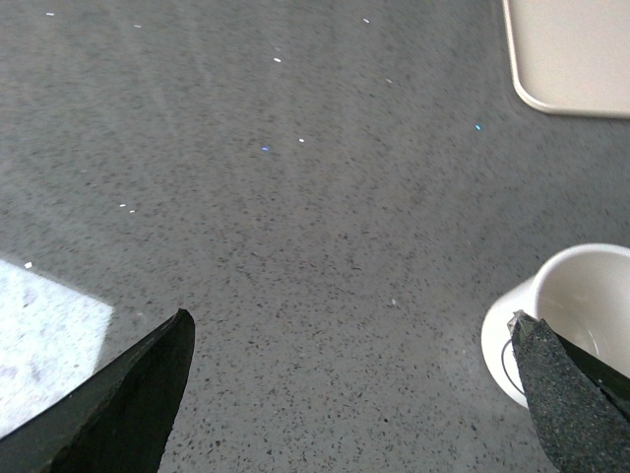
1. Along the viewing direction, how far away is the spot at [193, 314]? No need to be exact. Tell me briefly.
About 29 centimetres.
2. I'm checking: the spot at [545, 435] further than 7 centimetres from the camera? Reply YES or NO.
YES
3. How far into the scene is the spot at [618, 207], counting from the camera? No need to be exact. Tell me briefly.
About 33 centimetres from the camera.
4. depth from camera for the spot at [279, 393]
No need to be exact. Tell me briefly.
Looks like 27 centimetres.
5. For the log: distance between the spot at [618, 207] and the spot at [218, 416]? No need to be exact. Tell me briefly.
Close to 36 centimetres.
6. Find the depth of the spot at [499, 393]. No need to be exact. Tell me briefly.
The spot at [499, 393] sits about 27 centimetres away.
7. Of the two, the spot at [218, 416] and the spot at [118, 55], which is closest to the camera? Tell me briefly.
The spot at [218, 416] is closest.
